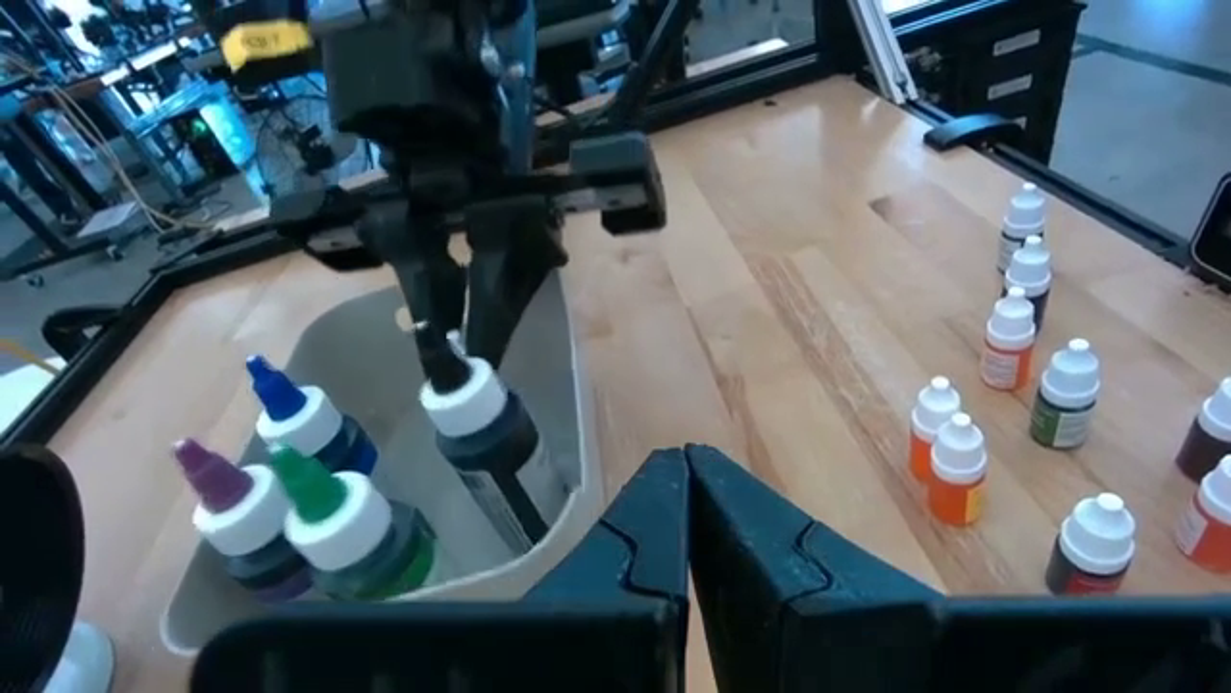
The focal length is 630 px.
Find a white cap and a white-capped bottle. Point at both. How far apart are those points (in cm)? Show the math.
White cap: at (1097, 528), depth ≈ 18.3 cm
White-capped bottle: at (1066, 397), depth ≈ 23.3 cm
Offset in the image plane ≈ 4.4 cm
Depth offset = 23.3 − 18.3 = 5.0 cm
Distance = √(offset in the image plane² + depth offset²) = √(4.4² + 5.0²) = 6.7 cm
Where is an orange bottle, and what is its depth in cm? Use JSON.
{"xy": [958, 453], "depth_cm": 21.7}
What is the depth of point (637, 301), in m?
0.412
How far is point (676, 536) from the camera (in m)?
0.072
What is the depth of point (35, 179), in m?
3.672
